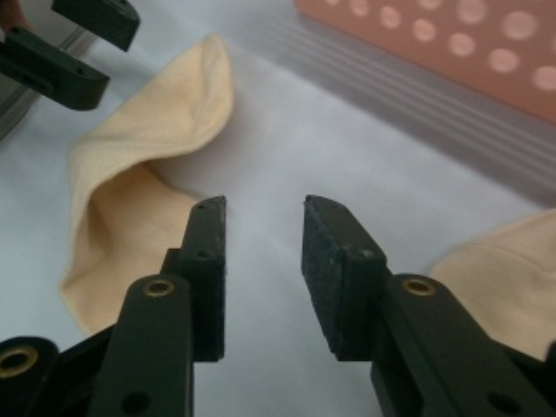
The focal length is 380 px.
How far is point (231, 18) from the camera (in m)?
0.211
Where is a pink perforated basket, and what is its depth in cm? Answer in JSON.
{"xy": [518, 47], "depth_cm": 12.2}
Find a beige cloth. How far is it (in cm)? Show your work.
Position in the image: (129, 212)
Edge pixels: (78, 322), (180, 56)
Span in the image = √((180 − 78)² + (322 − 56)²) = 285 px
Actual span ≈ 13.4 cm
Depth = focal length × actual span ÷ span in the image = 380 × 13.4 ÷ 285 = 17.9 cm
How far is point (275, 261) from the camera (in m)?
0.151
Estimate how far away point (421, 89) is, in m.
0.160
